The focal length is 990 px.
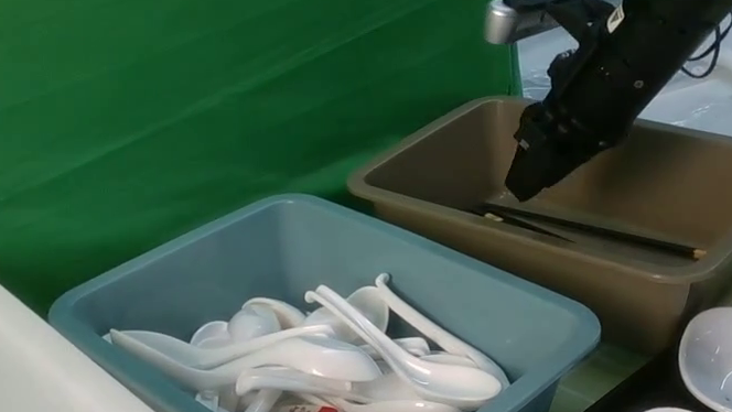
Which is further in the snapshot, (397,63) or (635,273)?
(397,63)

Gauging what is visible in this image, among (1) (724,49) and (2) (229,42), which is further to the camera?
(1) (724,49)

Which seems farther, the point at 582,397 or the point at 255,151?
the point at 255,151

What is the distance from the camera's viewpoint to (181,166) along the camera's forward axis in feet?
2.473

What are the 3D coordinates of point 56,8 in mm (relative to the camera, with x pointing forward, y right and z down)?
(653, -200, -128)

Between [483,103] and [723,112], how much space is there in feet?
1.085

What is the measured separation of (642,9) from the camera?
62.4 centimetres

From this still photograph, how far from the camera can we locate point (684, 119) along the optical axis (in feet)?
3.563

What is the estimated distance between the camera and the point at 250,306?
744mm

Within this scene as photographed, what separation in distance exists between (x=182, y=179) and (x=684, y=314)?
14.85 inches

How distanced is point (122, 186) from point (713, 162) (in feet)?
1.498

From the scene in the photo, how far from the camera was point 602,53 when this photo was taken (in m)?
0.651

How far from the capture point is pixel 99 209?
718mm

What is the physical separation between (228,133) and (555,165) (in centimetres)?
25.1

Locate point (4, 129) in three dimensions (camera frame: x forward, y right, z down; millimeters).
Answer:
(654, -234, -50)

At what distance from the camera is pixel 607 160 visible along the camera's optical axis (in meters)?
0.866

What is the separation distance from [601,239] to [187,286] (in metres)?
0.362

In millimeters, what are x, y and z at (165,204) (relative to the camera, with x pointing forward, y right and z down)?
(754, -151, -1)

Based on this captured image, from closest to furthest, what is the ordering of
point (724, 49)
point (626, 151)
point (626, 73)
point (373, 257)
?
1. point (626, 73)
2. point (373, 257)
3. point (626, 151)
4. point (724, 49)

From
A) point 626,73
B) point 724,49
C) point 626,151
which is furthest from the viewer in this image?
point 724,49

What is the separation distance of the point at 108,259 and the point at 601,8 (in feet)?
1.286

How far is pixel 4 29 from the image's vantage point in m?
0.635

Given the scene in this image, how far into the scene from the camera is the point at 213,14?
73.2 cm
